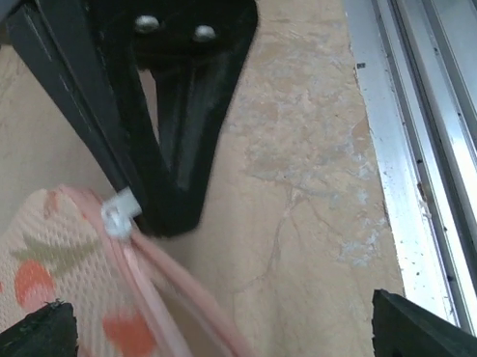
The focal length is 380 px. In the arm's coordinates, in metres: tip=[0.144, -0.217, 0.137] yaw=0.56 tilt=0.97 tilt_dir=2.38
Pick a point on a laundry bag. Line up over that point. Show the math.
Laundry bag: at (133, 282)
Spot straight below the gripper: (303, 352)
Error right in the image ≈ -0.028 m
Error up in the image ≈ 0.013 m
Image right, in the arm's axes = (cos(yaw), sin(yaw)) = (cos(0.56), sin(0.56)) = (0.847, 0.531)
Image up, in the arm's axes = (-sin(yaw), cos(yaw)) = (-0.531, 0.847)
Move = error right · image right + error up · image up = -0.028 · (0.847, 0.531) + 0.013 · (-0.531, 0.847) = (-0.031, -0.004) m
New position = tip + move = (0.144, -0.217) + (-0.031, -0.004) = (0.113, -0.221) m
Length of the move = √((-0.031)² + (-0.004)²) = 0.031 m
Lined up before the move (within 0.02 m)? 0.031 ≥ 0.02, so no
